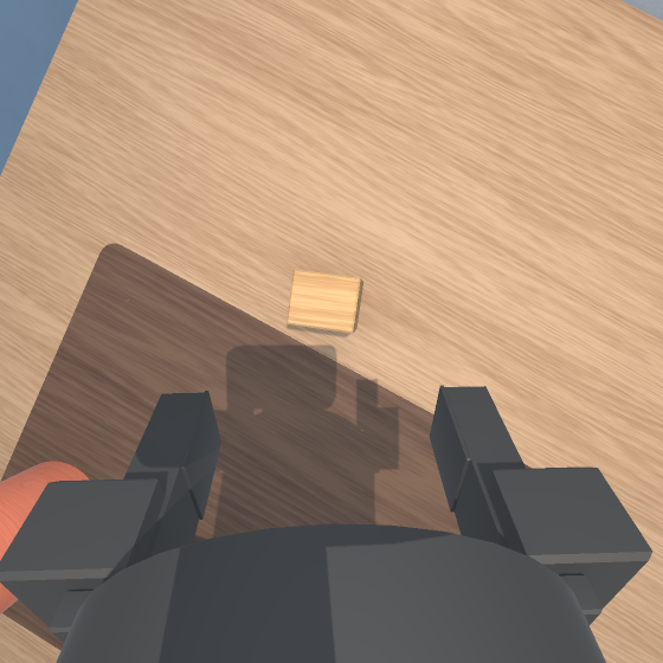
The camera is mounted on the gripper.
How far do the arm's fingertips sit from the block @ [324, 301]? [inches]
Roughly 6.6 in.
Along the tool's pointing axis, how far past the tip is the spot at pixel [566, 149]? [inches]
Roughly 9.3 in.
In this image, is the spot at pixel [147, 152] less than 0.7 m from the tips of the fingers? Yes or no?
yes
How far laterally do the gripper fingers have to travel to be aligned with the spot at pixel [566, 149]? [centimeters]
Maybe 18.2 cm right.
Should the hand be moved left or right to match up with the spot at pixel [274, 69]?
Hmm, left.
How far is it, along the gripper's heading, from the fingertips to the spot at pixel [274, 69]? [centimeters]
The spot at pixel [274, 69]: 30.3 cm.
